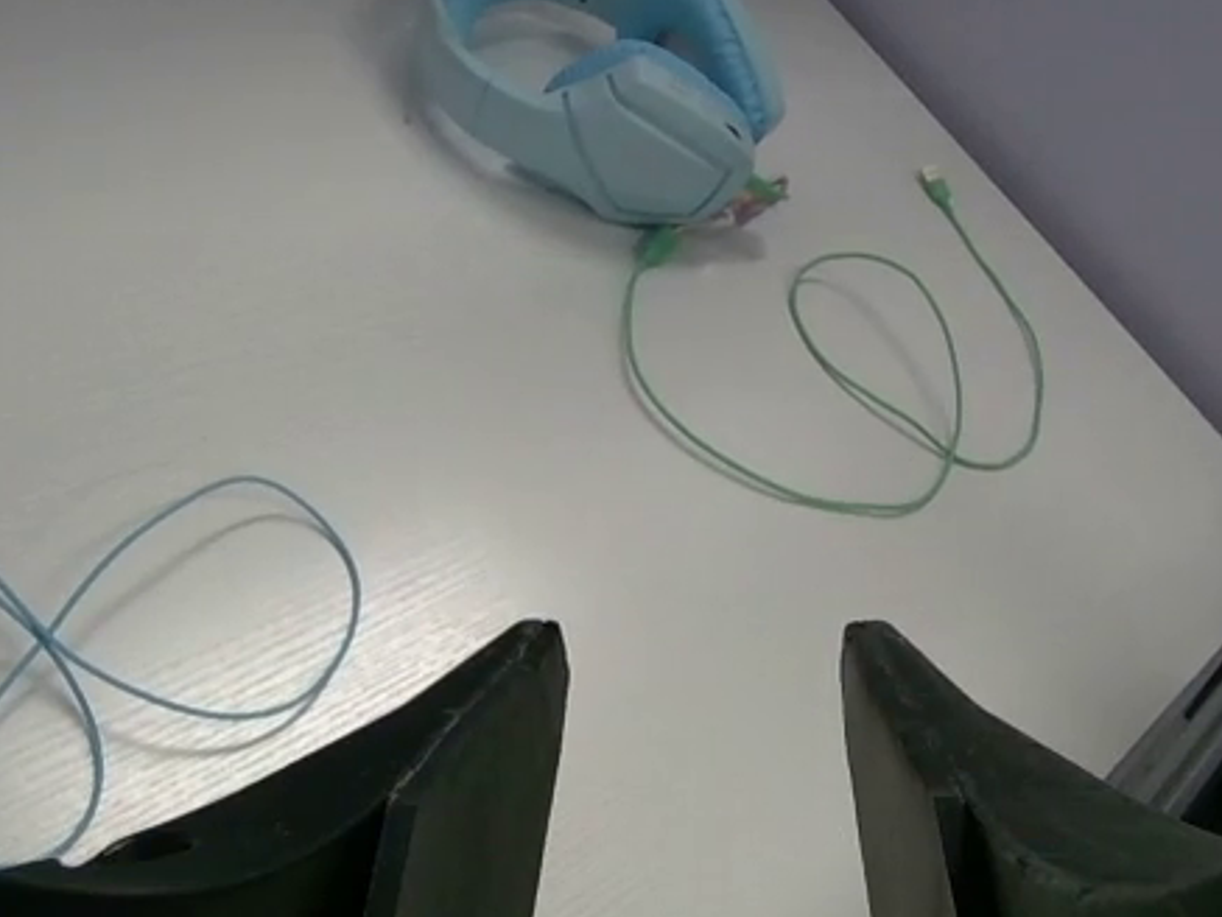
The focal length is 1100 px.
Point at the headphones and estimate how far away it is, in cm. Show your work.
Pixel: (650, 127)
Endpoints: (422, 35), (771, 128)
Apparent size = sqrt((771 - 422)**2 + (128 - 35)**2) = 361 px
Real size ~ 19.5 cm
Depth = focal length * real size / apparent size = 1100 * 19.5 / 361 = 59.4 cm
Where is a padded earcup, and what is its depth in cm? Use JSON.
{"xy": [692, 12], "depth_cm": 62.5}
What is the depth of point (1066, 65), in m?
0.819
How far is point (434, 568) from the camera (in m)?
0.453
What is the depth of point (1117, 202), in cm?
82.9
